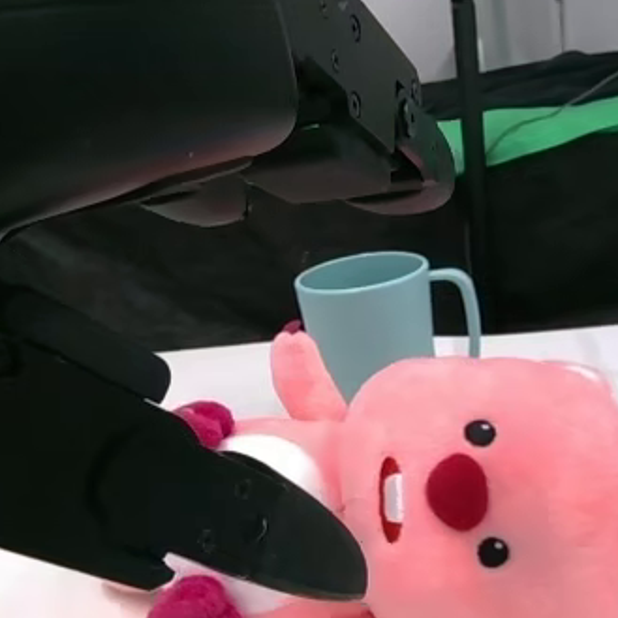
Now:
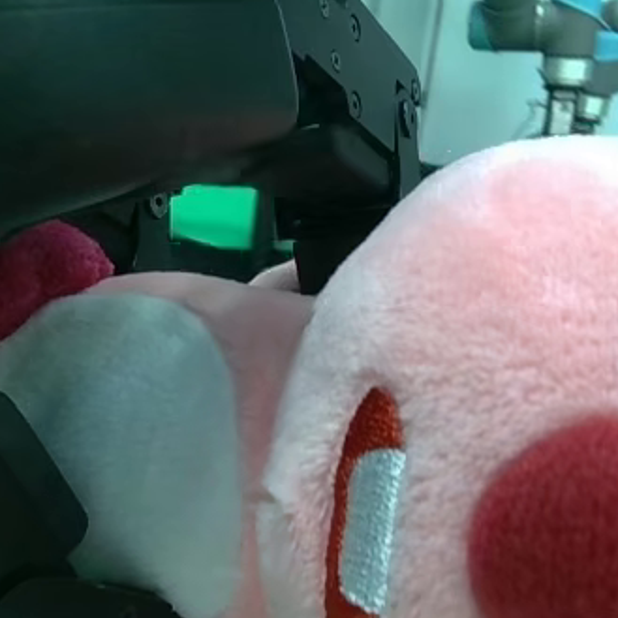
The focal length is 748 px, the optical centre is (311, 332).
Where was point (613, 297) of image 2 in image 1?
moved
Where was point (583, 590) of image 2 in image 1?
moved
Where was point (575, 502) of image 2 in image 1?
moved
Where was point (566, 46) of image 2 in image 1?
out of view
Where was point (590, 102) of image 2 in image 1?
out of view
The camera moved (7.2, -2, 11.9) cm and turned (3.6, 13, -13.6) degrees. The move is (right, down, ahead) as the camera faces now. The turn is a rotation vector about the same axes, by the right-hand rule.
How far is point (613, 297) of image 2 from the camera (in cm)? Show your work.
Same point in image 1: it moved, so can't triangulate
Depth by eye ≈ 7.0 cm
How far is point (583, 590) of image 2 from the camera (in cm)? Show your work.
Same point in image 1: it moved, so can't triangulate
Depth by eye ≈ 6.5 cm
